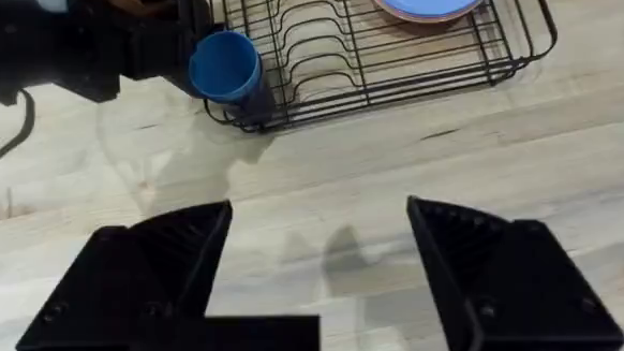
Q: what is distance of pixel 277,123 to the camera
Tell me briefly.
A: In this image, the depth of pixel 277,123 is roughly 540 mm.
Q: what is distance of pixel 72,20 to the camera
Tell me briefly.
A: In this image, the depth of pixel 72,20 is roughly 257 mm.
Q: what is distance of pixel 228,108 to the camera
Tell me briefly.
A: In this image, the depth of pixel 228,108 is roughly 456 mm.
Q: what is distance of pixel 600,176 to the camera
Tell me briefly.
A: In this image, the depth of pixel 600,176 is roughly 474 mm.
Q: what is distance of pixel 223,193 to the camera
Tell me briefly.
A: In this image, the depth of pixel 223,193 is roughly 528 mm.
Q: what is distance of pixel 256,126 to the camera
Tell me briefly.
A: In this image, the depth of pixel 256,126 is roughly 537 mm.
